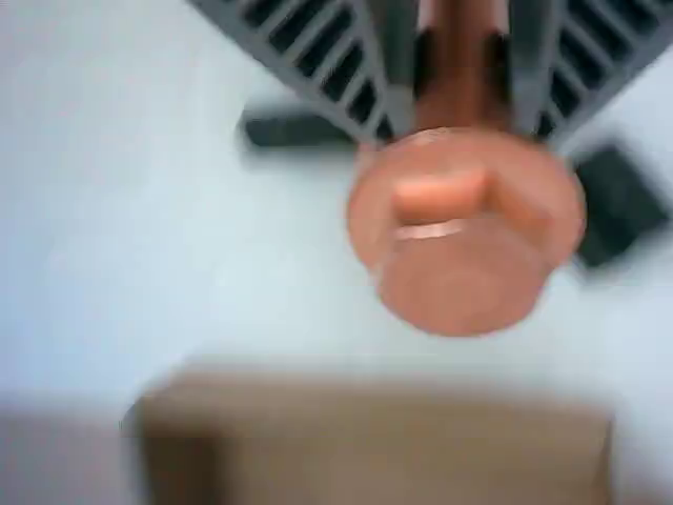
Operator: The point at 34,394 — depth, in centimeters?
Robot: 26.6 cm
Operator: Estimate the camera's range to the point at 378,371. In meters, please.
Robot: 0.311 m
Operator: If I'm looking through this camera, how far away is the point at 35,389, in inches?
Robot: 10.5 in
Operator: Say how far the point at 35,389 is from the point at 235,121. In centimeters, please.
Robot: 21.0 cm
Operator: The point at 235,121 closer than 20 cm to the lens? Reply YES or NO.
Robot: NO
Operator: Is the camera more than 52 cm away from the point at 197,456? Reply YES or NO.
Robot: NO
